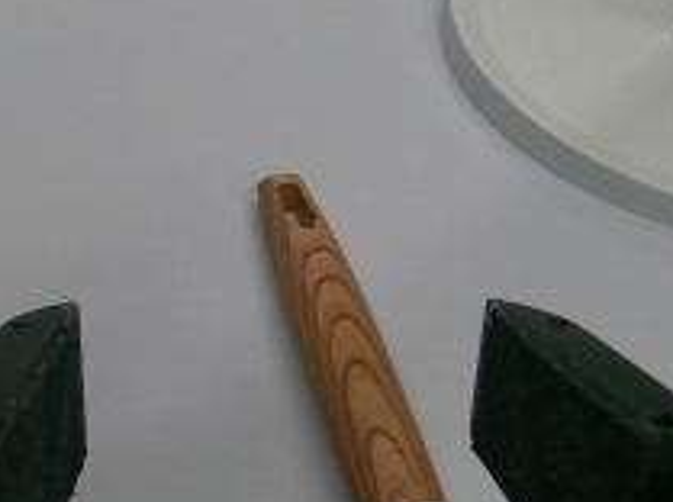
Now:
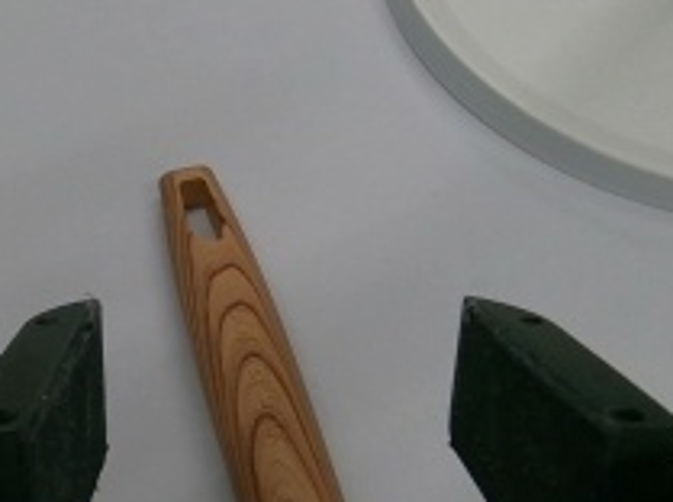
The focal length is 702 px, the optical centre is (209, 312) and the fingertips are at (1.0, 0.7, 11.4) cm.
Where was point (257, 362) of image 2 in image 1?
[347, 321]
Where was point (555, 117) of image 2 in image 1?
[598, 152]
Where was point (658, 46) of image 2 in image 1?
out of view
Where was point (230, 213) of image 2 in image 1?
[319, 212]
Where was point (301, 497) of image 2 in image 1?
[387, 423]
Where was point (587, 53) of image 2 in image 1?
[623, 104]
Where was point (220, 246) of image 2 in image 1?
[313, 233]
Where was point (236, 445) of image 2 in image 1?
[330, 386]
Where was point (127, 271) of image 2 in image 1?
[225, 261]
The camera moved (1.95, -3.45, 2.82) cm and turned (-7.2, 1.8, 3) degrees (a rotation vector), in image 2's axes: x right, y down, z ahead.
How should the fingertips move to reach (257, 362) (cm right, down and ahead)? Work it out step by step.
In image 1: (347, 321)
Lens distortion: small
With the camera's turn undone = (347, 321) rotated by (7.2, -1.8, -3) degrees = (323, 226)
Parallax in y = 226 − 362 = -136 px
Pixels from centre = 226 − 312 = -86 px
Depth = (focal length × move down − pixels from centre × move ahead) / parallax = (702 × (-3.45) − (-86) × 2.82) / (-136) = (-2421.9 − (-242.52)) / (-136) = -2179.38 / (-136) = 16.0 cm
Right of the camera = (x − centre x) × depth / focal length = (257 − 209) × 16.0 / 702 = 1.1 cm
Down from the camera = (y − centre y) × depth / focal length = (362 − 312) × 16.0 / 702 = 1.1 cm
From the fingertips = (right, down, depth) − fingertips = (1.1, 1.1, 16.0) − (1.0, 0.7, 11.4) = (0.1, 0.4, 4.6) cm
Between the fingers? no
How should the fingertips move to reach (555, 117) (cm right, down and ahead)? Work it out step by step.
In image 1: (598, 152)
Lens distortion: small
With the camera's turn undone = (598, 152) rotated by (7.2, -1.8, -3) degrees = (573, 39)
Parallax in y = 39 − 117 = -78 px
Pixels from centre = 39 − 312 = -273 px
Depth = (focal length × move down − pixels from centre × move ahead) / parallax = (702 × (-3.45) − (-273) × 2.82) / (-78) = (-2421.9 − (-769.86)) / (-78) = -1652.04 / (-78) = 21.2 cm
Right of the camera = (x − centre x) × depth / focal length = (555 − 209) × 21.2 / 702 = 10.4 cm
Down from the camera = (y − centre y) × depth / focal length = (117 − 312) × 21.2 / 702 = -5.9 cm
From the fingertips = (right, down, depth) − fingertips = (10.4, -5.9, 21.2) − (1.0, 0.7, 11.4) = (9.4, -6.6, 9.8) cm
Between the fingers? no
